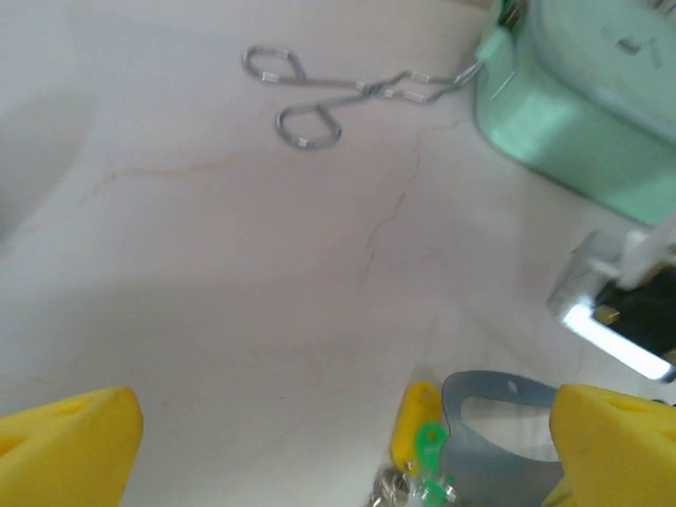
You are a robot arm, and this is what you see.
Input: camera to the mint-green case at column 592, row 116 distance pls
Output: Depth: 32.5 centimeters.
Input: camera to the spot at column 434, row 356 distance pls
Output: Depth: 24.4 centimeters.
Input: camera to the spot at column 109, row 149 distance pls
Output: Depth: 23.7 centimeters.
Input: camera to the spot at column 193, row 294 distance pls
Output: Depth: 21.2 centimeters.
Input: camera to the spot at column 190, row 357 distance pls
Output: Depth: 19.6 centimeters.
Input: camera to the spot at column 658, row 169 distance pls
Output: Depth: 34.4 centimeters.
